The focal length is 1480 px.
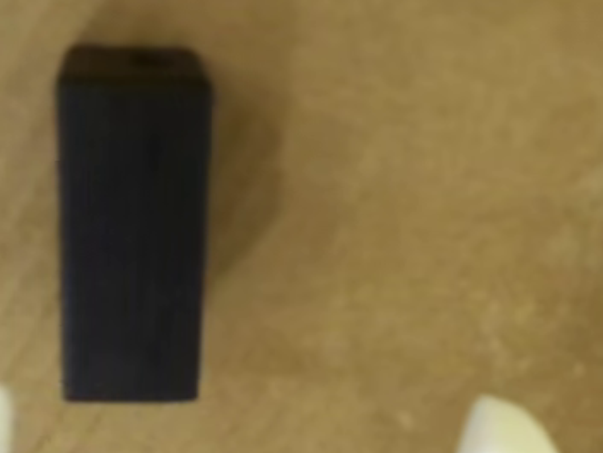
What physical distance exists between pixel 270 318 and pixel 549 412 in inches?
1.79

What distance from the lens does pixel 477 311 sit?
0.677 ft

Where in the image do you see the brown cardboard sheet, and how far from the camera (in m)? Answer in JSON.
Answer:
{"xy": [484, 89], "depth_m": 0.195}

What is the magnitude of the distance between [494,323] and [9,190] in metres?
0.070

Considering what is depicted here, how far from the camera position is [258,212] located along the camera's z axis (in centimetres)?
19.4

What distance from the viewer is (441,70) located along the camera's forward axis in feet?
0.632

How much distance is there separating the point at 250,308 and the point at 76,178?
42mm

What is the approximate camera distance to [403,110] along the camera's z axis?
193mm

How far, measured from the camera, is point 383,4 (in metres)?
0.188

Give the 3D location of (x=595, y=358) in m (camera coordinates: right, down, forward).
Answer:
(0.042, 0.019, 0.214)

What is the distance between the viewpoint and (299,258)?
197 millimetres

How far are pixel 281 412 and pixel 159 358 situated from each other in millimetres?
35

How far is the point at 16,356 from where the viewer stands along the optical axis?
195 millimetres

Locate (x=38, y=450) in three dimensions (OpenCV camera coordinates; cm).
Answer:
(-3.6, 3.1, 20.0)

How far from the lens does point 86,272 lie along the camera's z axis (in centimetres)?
17.0

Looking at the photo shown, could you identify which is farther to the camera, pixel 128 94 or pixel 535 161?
pixel 535 161

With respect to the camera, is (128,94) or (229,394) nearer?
(128,94)

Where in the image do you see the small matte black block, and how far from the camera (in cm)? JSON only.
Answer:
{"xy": [135, 221], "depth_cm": 16.9}
